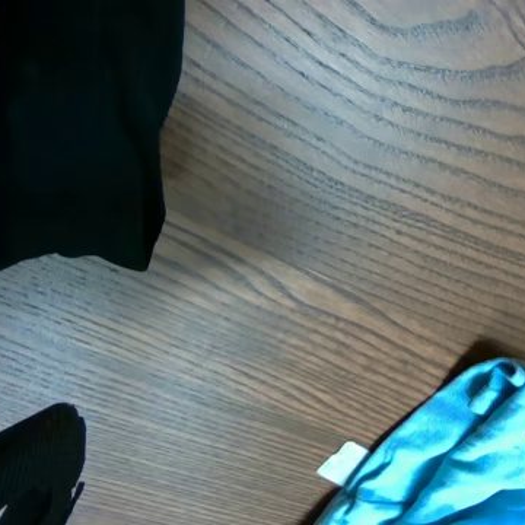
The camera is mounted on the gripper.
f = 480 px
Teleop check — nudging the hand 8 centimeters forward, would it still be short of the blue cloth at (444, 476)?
yep
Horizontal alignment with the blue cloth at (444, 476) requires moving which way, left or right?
right
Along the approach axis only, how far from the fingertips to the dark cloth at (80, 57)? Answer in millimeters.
~40 millimeters
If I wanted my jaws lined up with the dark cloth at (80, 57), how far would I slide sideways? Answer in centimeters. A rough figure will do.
left 5 centimeters
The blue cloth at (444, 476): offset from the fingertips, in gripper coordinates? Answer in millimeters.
right 71 millimeters, down 140 millimeters and forward 105 millimeters
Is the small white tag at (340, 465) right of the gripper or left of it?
right
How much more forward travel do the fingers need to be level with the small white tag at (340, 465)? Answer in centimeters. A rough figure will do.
~11 centimeters
